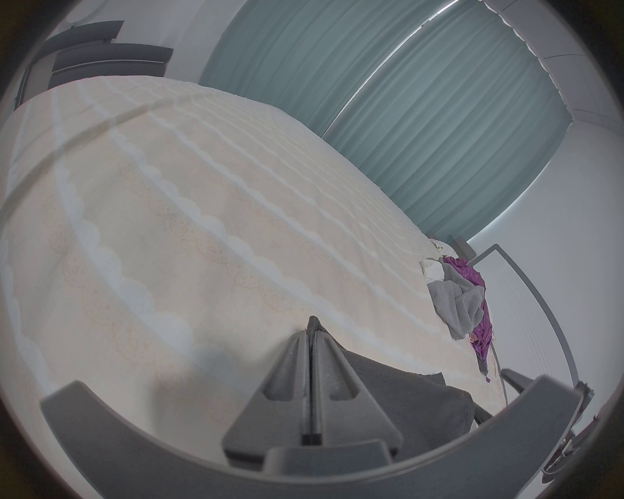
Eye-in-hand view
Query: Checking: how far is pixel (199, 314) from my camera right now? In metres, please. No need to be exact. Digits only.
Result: 0.08
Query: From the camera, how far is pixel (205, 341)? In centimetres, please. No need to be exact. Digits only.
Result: 8
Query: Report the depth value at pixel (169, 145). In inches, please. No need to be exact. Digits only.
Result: 6
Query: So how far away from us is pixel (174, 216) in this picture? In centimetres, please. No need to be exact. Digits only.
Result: 11
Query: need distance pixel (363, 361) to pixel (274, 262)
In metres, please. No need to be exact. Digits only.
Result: 0.11
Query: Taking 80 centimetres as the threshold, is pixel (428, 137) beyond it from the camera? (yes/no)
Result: yes
